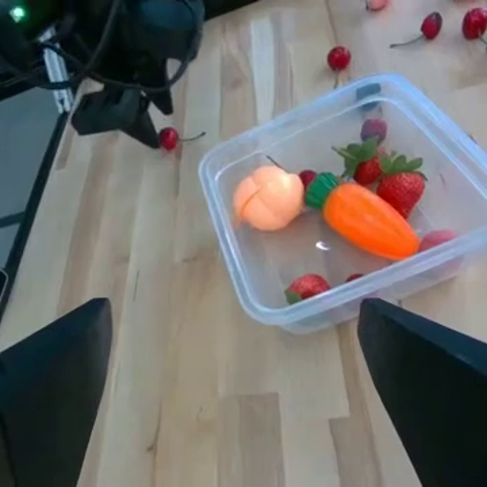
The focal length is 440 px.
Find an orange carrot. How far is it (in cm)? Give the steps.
Location: (369, 219)
Edges: (347, 240), (378, 196)
Apparent span = sqrt((378 - 347)^2 + (240 - 196)^2) = 54 px
Actual span: about 3.6 cm
Depth = focal length * actual span / apparent span = 440 * 3.6 / 54 = 29.3 cm
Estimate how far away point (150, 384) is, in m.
0.333
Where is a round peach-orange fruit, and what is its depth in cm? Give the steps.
Location: (269, 198)
Edges: (233, 198), (303, 198)
Apparent span = 303 - 233 = 70 px
Actual span: about 5.5 cm
Depth = focal length * actual span / apparent span = 440 * 5.5 / 70 = 34.6 cm
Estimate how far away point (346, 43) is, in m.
0.484
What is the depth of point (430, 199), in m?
0.325
